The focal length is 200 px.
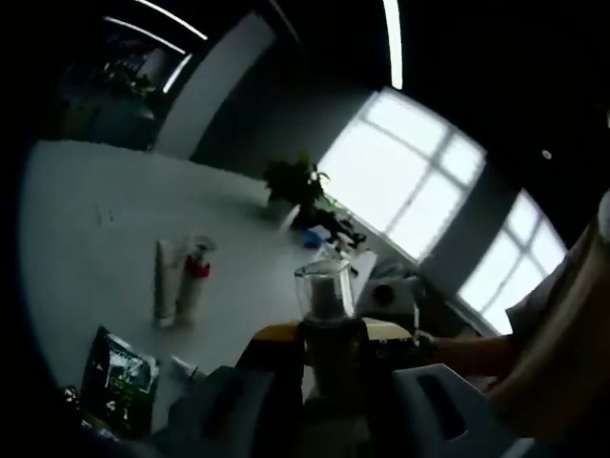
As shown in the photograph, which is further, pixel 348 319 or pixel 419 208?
pixel 419 208

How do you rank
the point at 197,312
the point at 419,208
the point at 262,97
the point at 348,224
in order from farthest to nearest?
the point at 262,97 > the point at 419,208 > the point at 348,224 > the point at 197,312

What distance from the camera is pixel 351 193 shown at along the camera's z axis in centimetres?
235.4

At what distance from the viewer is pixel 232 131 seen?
2609mm

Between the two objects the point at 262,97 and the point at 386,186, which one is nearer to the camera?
the point at 386,186

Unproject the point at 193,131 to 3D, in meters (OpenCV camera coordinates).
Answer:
(-1.790, -1.409, 2.053)

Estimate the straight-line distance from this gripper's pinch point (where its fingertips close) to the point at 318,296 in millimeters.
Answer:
26

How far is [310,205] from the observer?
1076 mm

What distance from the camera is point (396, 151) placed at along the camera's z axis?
7.028ft

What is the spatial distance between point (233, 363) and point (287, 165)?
0.94 meters

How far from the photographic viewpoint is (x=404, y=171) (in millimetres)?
2136

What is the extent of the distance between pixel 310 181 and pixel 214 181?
517 millimetres

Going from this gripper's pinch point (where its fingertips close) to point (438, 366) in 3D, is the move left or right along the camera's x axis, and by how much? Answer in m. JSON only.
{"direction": "right", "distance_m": 0.044}

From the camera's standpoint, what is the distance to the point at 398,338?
83 mm

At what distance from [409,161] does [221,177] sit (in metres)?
1.98

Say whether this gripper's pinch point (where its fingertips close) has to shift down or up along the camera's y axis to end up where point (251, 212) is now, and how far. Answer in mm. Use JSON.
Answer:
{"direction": "up", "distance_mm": 157}

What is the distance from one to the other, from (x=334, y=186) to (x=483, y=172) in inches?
74.80

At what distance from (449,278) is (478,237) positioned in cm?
60.3

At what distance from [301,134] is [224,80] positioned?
53.50 inches

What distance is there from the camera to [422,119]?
199.7cm

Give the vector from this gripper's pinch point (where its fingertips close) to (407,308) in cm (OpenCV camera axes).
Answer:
(9.6, 3.4, 8.3)

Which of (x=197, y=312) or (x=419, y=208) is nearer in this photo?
(x=197, y=312)

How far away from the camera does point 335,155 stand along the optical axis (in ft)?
7.80

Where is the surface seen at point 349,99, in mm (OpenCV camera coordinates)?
(313, -1774, 2221)

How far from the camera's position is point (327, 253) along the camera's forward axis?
1.06m

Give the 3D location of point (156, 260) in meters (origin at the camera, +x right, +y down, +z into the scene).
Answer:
(-0.202, 0.030, 0.178)

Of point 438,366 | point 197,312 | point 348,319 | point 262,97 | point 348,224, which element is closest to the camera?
point 438,366
